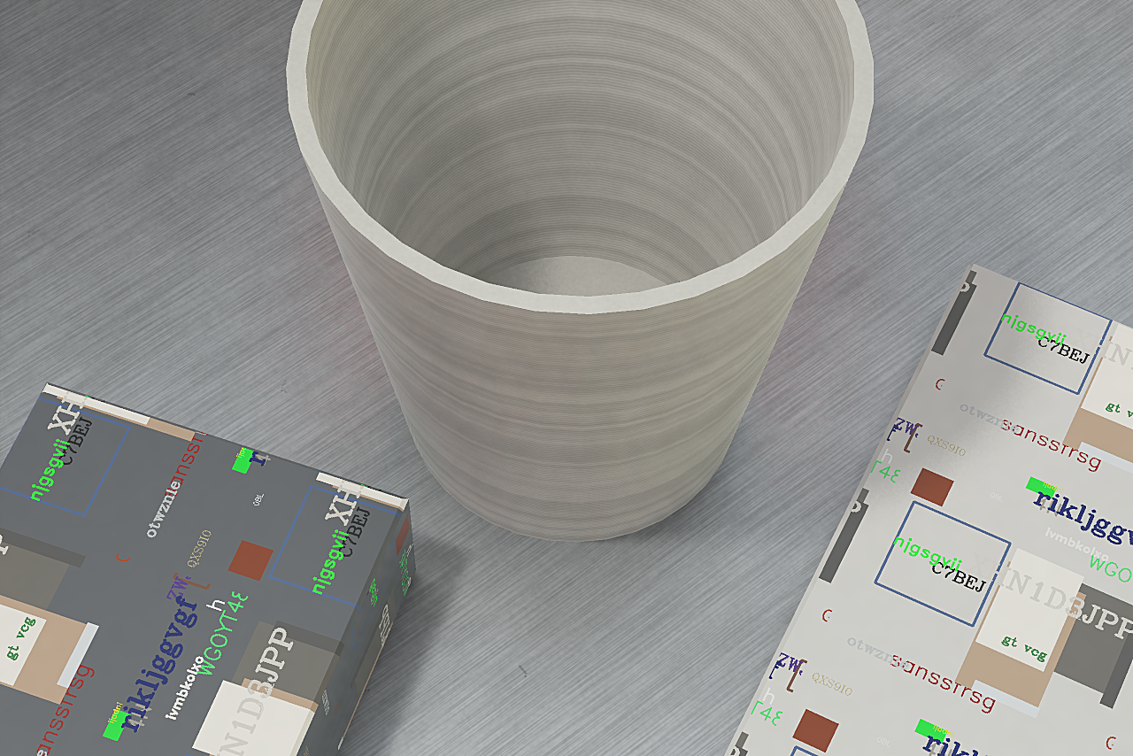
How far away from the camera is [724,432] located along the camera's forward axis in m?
0.42

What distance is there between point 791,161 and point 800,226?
5.2cm

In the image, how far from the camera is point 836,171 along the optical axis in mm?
354

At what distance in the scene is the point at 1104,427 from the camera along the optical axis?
1.421 feet

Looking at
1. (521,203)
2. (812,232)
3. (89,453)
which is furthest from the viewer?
(521,203)

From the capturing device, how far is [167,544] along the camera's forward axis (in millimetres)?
400

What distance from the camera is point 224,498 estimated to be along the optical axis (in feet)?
1.33

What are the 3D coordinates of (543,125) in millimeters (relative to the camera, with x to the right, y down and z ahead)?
(-4, -46, 432)

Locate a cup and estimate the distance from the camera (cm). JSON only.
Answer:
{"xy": [581, 206], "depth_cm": 45.0}

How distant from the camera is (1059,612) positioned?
41.4 cm

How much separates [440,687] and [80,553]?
0.07 m

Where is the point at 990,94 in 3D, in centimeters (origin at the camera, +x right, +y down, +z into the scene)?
(8.7, -5.8, 48.7)

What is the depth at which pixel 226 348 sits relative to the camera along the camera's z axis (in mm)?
454

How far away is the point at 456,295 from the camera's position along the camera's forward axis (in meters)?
0.34

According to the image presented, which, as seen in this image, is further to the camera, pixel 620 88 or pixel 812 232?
pixel 620 88

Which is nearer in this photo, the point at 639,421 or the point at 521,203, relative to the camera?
the point at 639,421

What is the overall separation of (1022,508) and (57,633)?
169mm

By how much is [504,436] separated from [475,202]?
6.6cm
